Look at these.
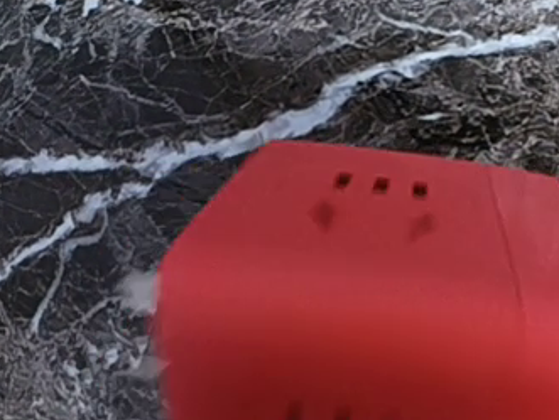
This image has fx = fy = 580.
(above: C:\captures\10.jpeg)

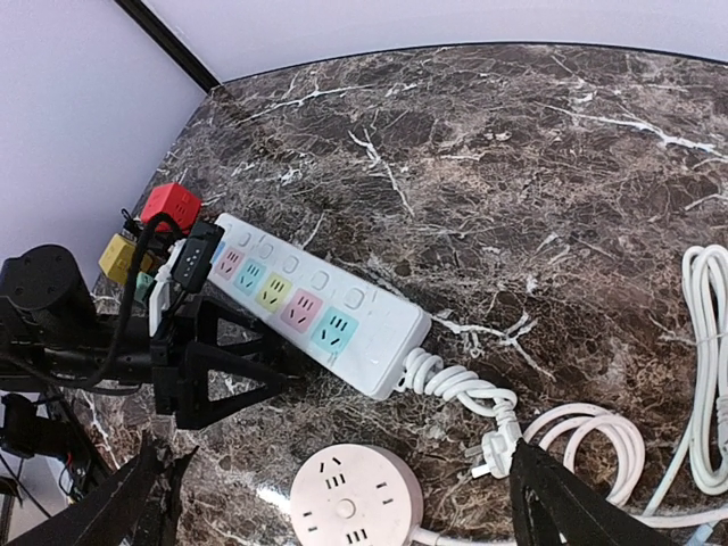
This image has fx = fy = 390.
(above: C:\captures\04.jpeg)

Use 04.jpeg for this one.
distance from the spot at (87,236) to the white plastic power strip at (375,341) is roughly 0.66 m
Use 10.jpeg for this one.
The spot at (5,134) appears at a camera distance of 0.17 m.
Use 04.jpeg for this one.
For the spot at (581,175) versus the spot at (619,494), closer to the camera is the spot at (619,494).
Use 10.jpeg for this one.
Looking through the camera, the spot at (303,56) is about 0.16 m away.
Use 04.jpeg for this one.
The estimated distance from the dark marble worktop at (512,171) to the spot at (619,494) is 0.29 m.
